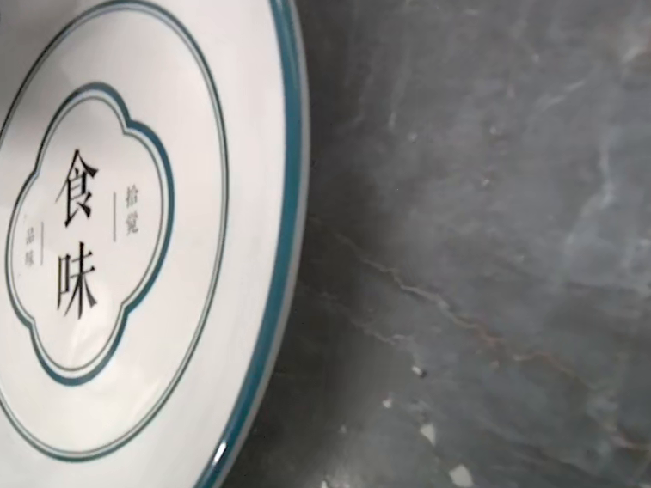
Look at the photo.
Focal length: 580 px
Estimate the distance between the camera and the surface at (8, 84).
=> 193 mm.
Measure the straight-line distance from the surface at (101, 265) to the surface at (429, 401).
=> 102 mm.
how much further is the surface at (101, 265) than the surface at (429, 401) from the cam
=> 51 mm.
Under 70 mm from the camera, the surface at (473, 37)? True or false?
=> False.
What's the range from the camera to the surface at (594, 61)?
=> 109 mm.
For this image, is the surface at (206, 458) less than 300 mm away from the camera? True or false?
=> True.
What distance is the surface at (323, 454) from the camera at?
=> 121 mm.
